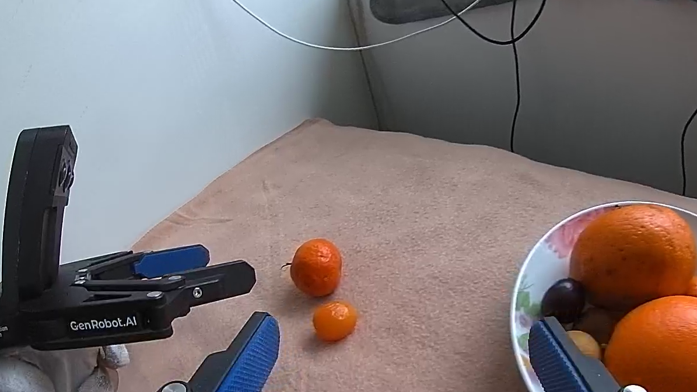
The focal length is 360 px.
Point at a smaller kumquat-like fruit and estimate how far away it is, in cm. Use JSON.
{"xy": [335, 320], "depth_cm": 21.0}
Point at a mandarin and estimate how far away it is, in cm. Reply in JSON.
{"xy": [317, 267], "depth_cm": 23.4}
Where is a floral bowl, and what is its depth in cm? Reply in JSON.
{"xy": [536, 256], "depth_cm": 19.9}
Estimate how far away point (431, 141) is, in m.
0.385
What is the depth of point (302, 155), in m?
0.424
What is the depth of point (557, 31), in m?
0.347
